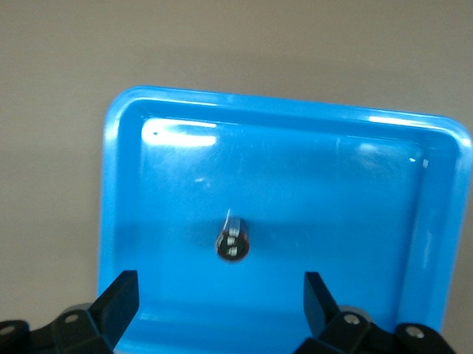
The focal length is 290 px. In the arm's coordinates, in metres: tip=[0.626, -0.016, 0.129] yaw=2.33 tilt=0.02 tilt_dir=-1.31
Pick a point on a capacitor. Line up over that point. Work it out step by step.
Capacitor: pixel (233, 242)
Going straight down, the gripper lands at: (228, 243)
Error right in the image: about 0.004 m
Error up in the image: about 0.002 m
Image right, in the arm's axes = (cos(yaw), sin(yaw)) = (cos(2.33), sin(2.33)) = (-0.688, 0.725)
Image up, in the arm's axes = (-sin(yaw), cos(yaw)) = (-0.725, -0.688)
Move = error right * image right + error up * image up = 0.004 * (-0.688, 0.725) + 0.002 * (-0.725, -0.688) = (-0.004, 0.002) m
Target = tip + move = (0.626, -0.016) + (-0.004, 0.002) = (0.622, -0.014) m
Length of the move = sqrt((-0.004)^2 + 0.002^2) = 0.004 m
Lined up before moving (within 0.02 m)? 0.004 < 0.02, so yes
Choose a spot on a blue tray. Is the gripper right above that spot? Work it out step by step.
Blue tray: pixel (414, 243)
Going straight down, the gripper lands at: (228, 243)
Error right in the image: about 0.189 m
Error up in the image: about -0.016 m
Image right, in the arm's axes = (cos(yaw), sin(yaw)) = (cos(2.33), sin(2.33)) = (-0.688, 0.725)
Image up, in the arm's axes = (-sin(yaw), cos(yaw)) = (-0.725, -0.688)
Move = error right * image right + error up * image up = 0.189 * (-0.688, 0.725) + (-0.016) * (-0.725, -0.688) = (-0.118, 0.148) m
Target = tip + move = (0.626, -0.016) + (-0.118, 0.148) = (0.508, 0.132) m
Length of the move = sqrt((-0.118)^2 + 0.148^2) = 0.189 m
Lined up (within 0.02 m)? 0.189 >= 0.02, so no
